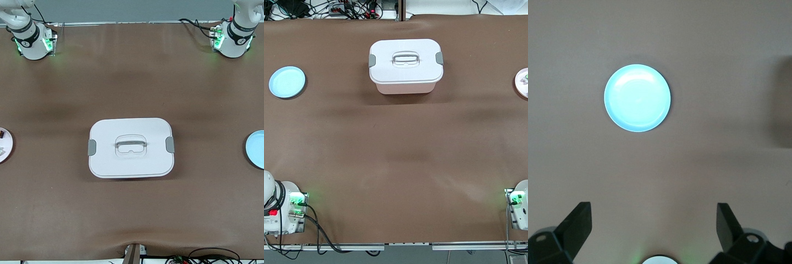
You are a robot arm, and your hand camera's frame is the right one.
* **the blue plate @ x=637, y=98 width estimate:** 7.4 inches.
